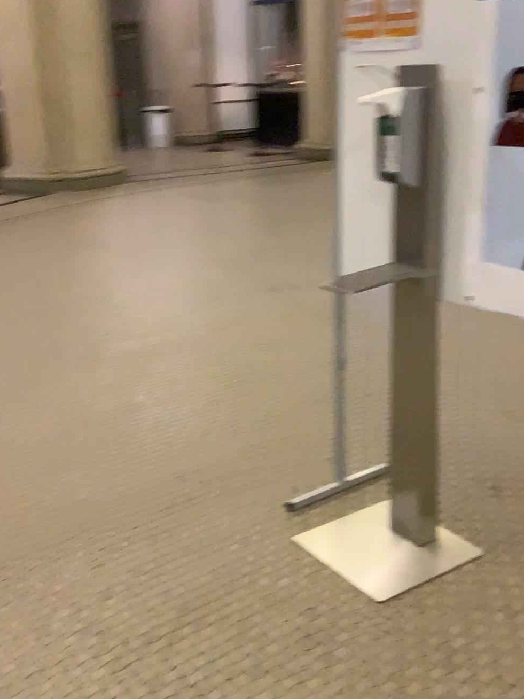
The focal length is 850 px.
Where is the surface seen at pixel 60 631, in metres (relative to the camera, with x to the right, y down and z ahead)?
(-0.51, 0.71, 2.18)

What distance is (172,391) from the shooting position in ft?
12.3

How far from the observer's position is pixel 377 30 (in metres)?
2.23

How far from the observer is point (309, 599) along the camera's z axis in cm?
227

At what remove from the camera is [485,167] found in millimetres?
2061

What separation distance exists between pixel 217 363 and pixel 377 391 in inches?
31.8

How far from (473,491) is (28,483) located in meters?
1.51

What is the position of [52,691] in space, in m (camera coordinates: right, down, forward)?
(-0.48, 0.78, 1.97)

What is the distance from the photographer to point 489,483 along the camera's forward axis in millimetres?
2832

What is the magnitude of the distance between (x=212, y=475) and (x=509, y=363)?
1674 mm

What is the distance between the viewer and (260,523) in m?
2.66

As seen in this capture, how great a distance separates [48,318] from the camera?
4854 millimetres

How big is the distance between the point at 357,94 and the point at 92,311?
9.59 feet

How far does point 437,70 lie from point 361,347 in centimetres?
228

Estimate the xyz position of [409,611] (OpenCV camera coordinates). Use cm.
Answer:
(38, 68, 220)

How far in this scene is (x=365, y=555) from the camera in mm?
2443

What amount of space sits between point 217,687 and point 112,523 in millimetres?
847

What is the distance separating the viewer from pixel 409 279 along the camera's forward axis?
2226 millimetres
